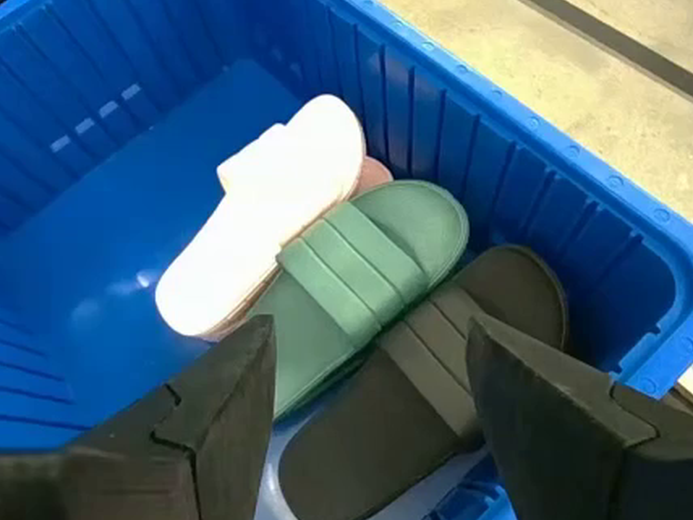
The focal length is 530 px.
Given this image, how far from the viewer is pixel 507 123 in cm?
34.7

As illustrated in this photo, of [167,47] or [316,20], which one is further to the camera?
[167,47]

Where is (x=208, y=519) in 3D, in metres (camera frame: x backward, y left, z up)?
(-0.061, 0.016, -0.030)

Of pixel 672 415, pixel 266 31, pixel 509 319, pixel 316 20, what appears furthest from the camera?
pixel 266 31

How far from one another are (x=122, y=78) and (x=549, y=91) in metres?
1.394

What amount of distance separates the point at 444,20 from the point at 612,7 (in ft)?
1.771

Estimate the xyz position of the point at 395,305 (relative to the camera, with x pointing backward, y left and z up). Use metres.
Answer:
(-0.383, -0.035, -0.032)

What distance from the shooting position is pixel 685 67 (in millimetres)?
1582

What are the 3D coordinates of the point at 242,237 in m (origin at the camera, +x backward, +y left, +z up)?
(-0.449, 0.090, 0.020)

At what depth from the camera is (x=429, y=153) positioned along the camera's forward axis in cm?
44.6

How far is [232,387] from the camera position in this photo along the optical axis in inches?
2.78

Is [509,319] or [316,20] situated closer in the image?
[509,319]

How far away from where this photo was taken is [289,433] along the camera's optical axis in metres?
0.461

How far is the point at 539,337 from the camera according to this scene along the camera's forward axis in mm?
368

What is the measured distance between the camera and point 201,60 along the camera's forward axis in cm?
60.9

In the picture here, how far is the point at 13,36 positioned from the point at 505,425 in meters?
0.544

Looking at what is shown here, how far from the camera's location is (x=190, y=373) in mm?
76

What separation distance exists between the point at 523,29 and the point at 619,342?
5.303 ft

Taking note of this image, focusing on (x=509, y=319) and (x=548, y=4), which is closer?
(x=509, y=319)

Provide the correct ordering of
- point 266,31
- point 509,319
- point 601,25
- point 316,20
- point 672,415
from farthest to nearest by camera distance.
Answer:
point 601,25 → point 266,31 → point 316,20 → point 509,319 → point 672,415

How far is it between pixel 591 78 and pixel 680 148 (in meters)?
0.330

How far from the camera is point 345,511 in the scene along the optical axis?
38.1 cm

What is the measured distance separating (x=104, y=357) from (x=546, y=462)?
0.527 metres
